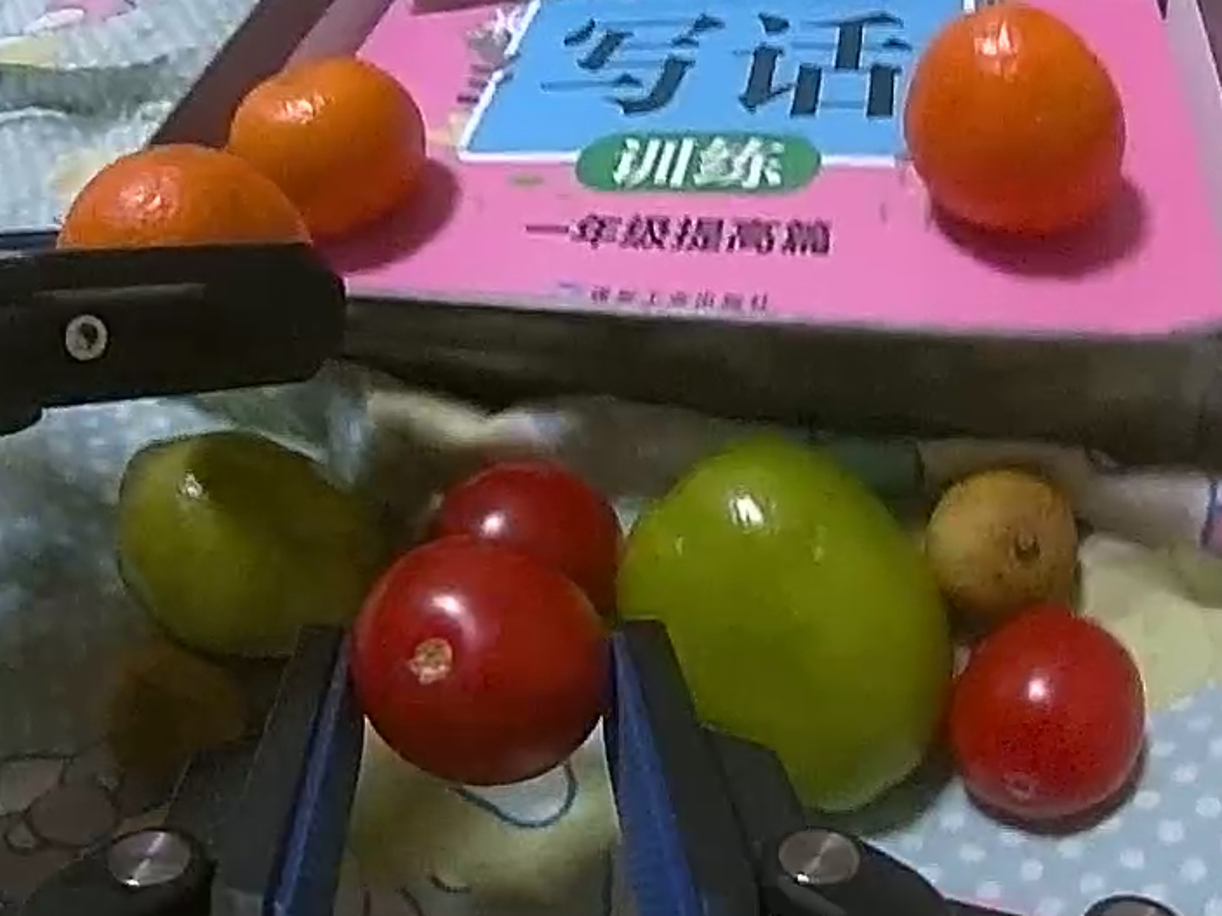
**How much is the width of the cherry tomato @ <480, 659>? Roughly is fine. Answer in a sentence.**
The real width of the cherry tomato @ <480, 659> is roughly 0.03m.

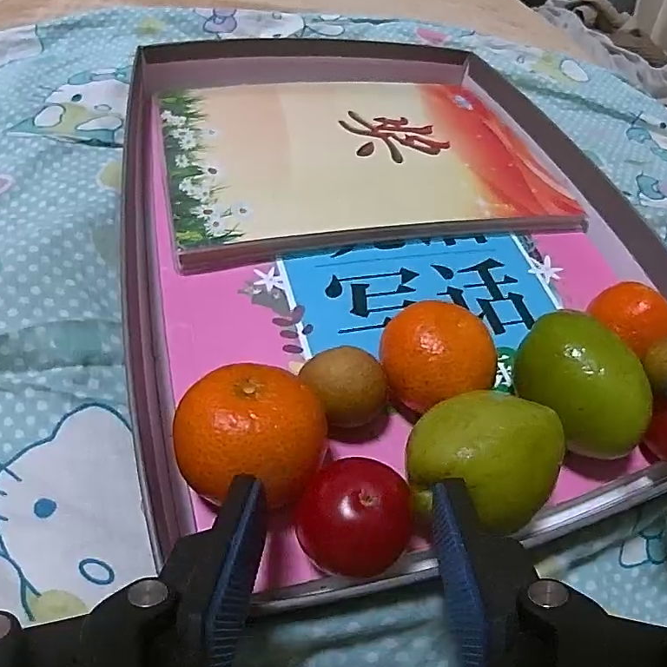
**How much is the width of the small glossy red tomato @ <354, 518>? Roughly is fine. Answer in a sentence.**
The real width of the small glossy red tomato @ <354, 518> is roughly 0.03m.

